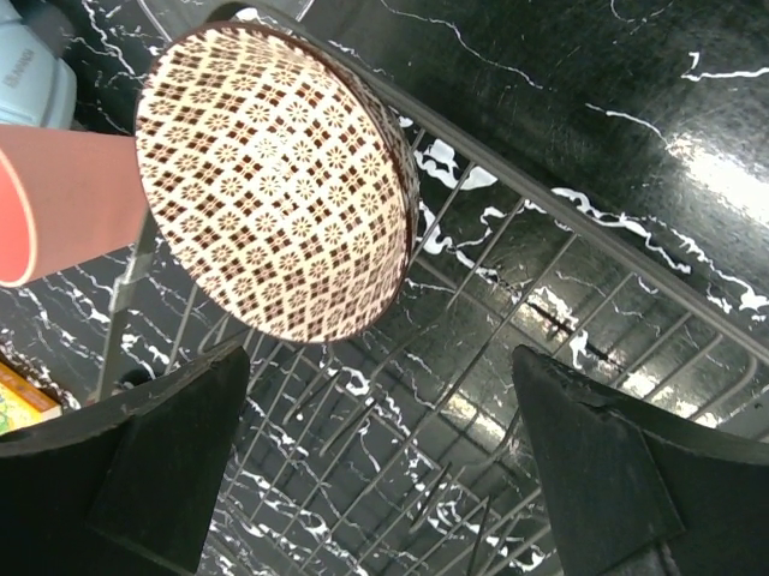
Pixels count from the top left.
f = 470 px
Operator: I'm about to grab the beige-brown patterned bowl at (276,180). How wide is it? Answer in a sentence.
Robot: To grasp the beige-brown patterned bowl at (276,180), the gripper must open about 11.1 cm.
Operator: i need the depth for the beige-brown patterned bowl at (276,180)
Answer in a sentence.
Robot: The distance from the camera to the beige-brown patterned bowl at (276,180) is 21.3 cm.
